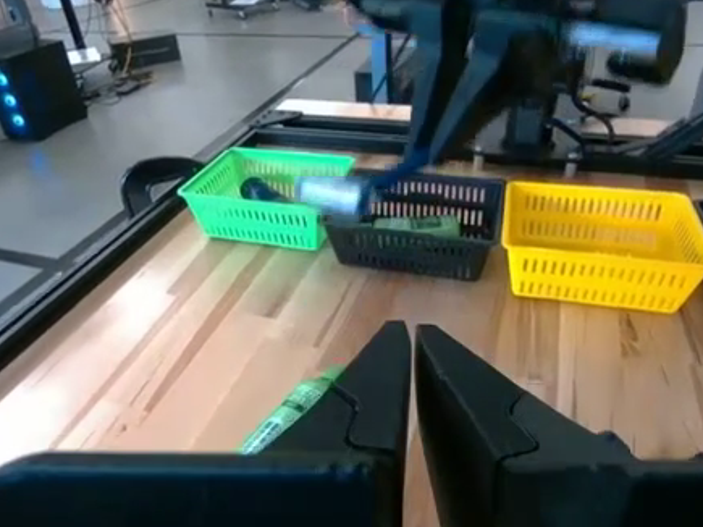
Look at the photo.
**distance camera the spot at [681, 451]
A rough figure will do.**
32 cm

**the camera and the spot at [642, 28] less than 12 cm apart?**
No

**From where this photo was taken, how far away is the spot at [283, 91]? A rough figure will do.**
371 cm

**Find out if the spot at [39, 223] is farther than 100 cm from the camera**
Yes

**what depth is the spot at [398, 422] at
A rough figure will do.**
7 cm

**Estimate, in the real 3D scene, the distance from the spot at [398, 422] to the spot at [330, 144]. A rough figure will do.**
68 cm

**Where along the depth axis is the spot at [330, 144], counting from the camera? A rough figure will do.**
72 cm

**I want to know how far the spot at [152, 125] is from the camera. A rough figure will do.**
345 cm

